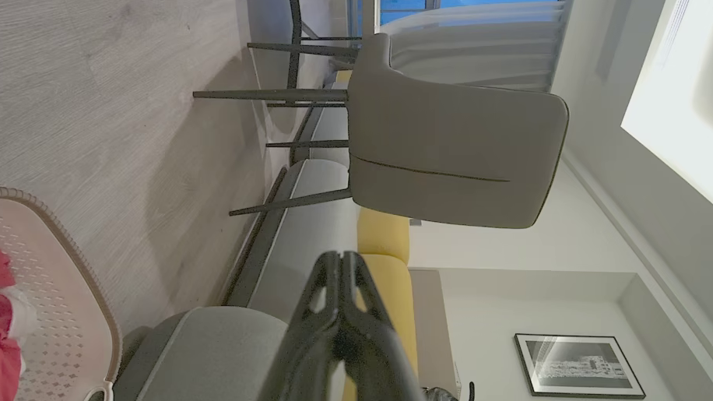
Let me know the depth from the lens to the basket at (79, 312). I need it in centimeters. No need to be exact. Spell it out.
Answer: forty-six centimetres
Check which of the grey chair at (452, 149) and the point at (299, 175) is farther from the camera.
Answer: the point at (299, 175)
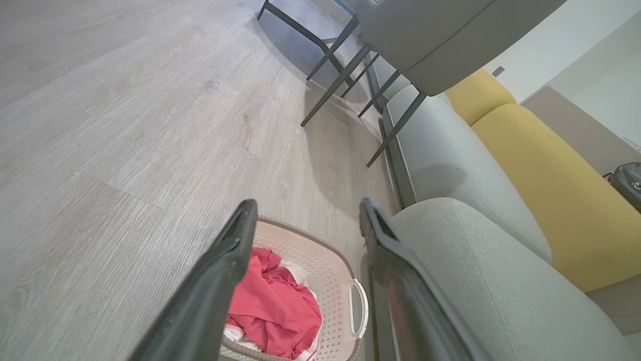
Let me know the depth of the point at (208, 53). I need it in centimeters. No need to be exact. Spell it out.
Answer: ninety-nine centimetres
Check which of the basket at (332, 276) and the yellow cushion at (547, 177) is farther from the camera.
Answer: the yellow cushion
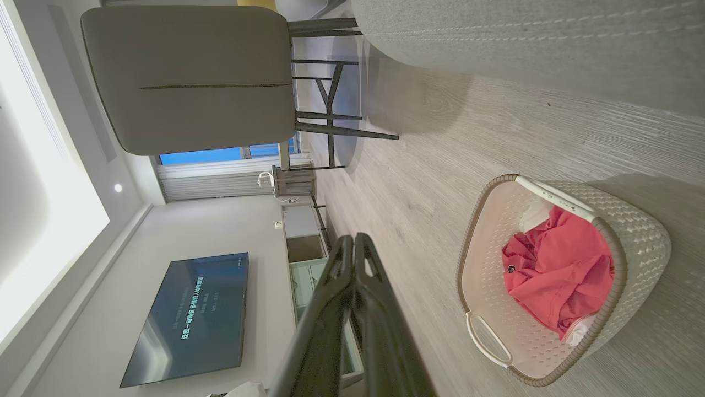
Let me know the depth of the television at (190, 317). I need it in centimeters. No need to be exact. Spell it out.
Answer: one hundred ninety-nine centimetres
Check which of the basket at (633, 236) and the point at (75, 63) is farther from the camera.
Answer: the point at (75, 63)
